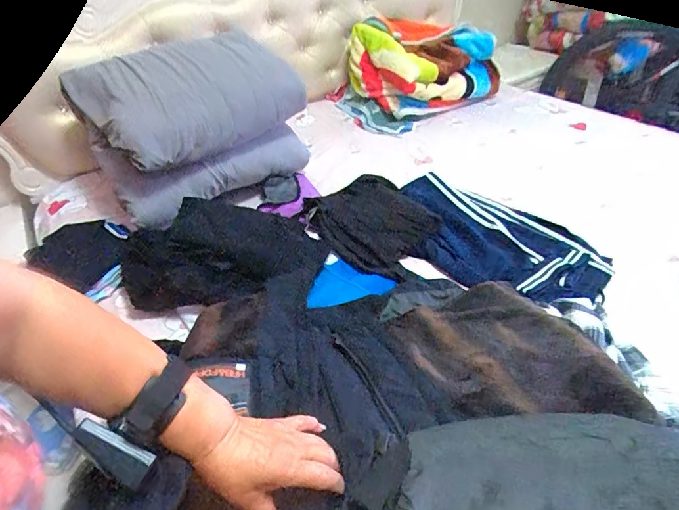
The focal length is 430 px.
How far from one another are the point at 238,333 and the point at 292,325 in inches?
3.72

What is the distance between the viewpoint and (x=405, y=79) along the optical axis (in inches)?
56.76

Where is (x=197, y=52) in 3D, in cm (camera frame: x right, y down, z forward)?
(-37.5, -53.5, 114.1)

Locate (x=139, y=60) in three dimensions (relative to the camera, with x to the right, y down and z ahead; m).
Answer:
(-0.504, -0.489, 1.086)

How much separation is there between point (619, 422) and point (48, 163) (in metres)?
1.51

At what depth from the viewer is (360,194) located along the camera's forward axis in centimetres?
111.6

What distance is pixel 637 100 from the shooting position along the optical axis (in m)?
1.72

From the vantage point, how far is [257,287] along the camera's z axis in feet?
2.78

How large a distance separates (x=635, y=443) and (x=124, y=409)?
450mm

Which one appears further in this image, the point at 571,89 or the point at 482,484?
the point at 571,89

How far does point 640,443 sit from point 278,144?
1.04m

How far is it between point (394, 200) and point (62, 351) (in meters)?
0.83

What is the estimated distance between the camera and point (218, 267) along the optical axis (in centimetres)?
90.1

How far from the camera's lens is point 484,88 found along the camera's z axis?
1.72 meters

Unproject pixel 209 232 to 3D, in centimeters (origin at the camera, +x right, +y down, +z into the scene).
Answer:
(-29.3, -5.0, 97.3)

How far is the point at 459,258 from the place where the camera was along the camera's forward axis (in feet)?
3.20

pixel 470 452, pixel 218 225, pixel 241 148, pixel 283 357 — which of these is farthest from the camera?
pixel 241 148

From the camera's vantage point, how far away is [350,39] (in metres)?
1.62

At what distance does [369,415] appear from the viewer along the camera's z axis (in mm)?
502

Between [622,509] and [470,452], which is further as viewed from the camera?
[470,452]

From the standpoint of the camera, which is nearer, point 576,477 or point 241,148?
point 576,477

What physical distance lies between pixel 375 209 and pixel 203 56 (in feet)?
2.02

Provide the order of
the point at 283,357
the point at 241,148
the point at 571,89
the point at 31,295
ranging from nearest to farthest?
1. the point at 31,295
2. the point at 283,357
3. the point at 241,148
4. the point at 571,89
